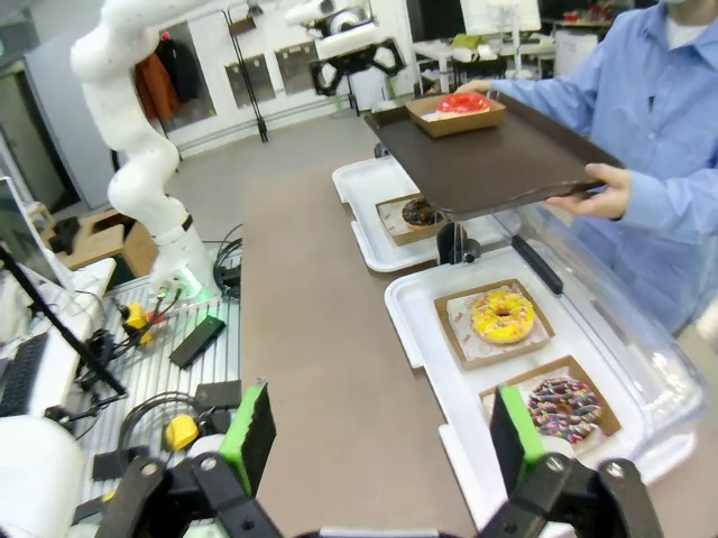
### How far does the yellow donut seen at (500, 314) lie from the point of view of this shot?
22.4 inches

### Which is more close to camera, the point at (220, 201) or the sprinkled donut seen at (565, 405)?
The sprinkled donut seen at (565, 405)

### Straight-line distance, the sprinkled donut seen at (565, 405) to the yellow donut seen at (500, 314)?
7.0 inches

